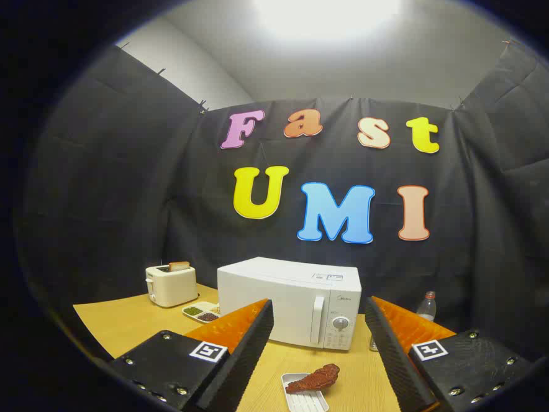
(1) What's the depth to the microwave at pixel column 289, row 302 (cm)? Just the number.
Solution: 44
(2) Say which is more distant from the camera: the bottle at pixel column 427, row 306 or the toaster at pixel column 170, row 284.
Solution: toaster
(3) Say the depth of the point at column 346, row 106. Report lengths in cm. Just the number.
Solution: 105
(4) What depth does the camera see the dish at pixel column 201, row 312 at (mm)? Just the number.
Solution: 617
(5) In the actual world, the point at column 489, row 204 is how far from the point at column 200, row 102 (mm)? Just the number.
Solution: 2067
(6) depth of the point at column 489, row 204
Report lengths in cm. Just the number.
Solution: 54
